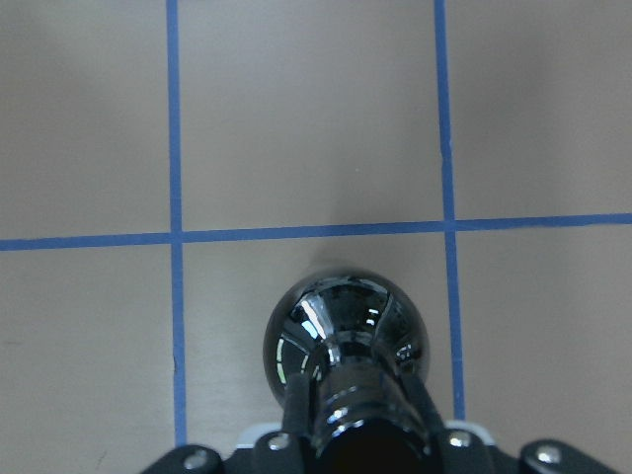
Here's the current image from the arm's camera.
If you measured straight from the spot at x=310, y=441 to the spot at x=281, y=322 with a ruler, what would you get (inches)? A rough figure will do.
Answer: 3
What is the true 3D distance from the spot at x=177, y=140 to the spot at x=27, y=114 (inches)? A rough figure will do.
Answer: 5
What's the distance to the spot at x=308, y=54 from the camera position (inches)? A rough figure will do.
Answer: 16
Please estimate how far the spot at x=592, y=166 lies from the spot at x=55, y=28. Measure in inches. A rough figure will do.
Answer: 20
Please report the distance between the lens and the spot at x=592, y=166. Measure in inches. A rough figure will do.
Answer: 16
